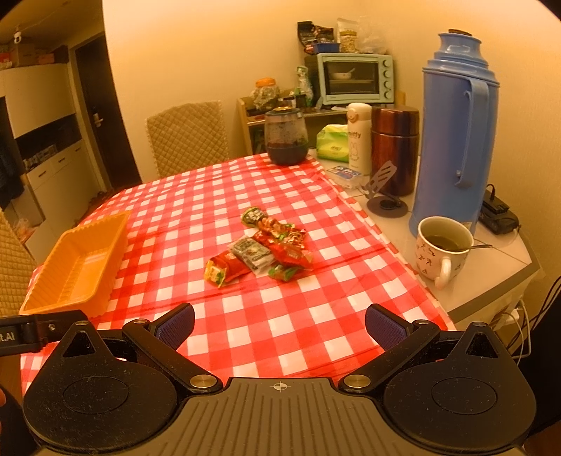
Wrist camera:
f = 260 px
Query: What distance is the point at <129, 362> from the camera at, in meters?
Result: 0.058 m, roughly.
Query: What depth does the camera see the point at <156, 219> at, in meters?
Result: It's about 0.596 m away.
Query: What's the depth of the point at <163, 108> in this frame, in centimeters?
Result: About 134.9 cm.
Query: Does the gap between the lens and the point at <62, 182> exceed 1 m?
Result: Yes
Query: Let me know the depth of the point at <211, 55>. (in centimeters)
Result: 122.8 cm.
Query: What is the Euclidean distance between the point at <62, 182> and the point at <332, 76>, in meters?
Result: The distance is about 2.733 m.
